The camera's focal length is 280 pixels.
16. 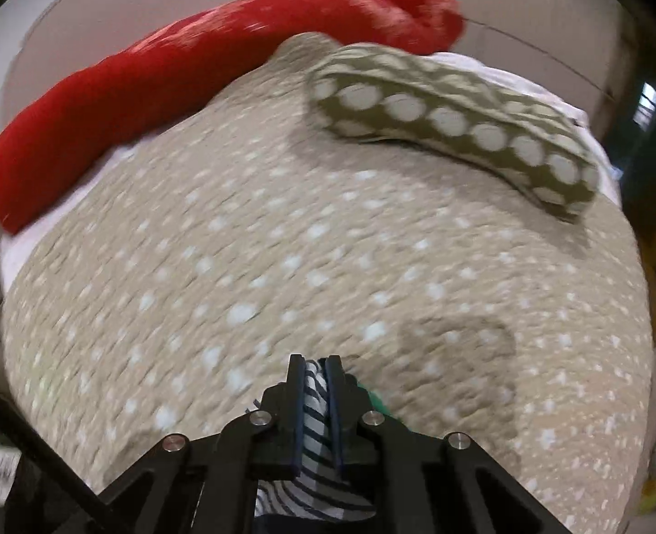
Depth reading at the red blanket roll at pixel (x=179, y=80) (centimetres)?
35 cm
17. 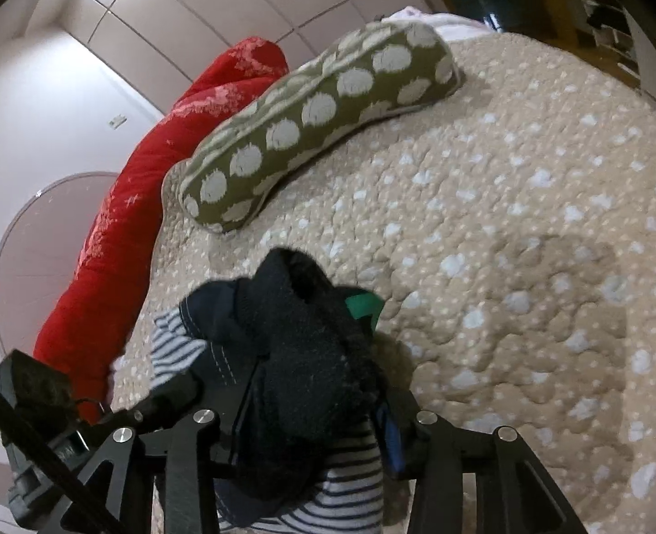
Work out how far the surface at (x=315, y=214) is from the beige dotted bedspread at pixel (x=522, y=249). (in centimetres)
19 cm
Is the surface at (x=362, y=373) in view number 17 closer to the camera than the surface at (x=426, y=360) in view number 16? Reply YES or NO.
YES
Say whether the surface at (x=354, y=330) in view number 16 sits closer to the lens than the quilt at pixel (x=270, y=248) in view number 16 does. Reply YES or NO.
YES
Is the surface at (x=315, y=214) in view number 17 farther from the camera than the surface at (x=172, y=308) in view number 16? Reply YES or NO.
YES
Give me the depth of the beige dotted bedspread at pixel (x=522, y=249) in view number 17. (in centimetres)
13 cm
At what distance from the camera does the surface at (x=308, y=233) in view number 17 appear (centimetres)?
26 cm
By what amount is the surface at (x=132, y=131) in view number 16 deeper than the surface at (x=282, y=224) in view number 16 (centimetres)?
11 cm
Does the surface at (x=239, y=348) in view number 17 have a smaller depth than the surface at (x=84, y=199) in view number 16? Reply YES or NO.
YES
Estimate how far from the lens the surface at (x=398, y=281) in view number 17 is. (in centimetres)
17 cm
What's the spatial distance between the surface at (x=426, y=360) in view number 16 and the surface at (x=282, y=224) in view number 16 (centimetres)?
17 cm
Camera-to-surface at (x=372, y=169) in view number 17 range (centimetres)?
26 cm
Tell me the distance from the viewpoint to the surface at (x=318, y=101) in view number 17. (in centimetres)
26 cm
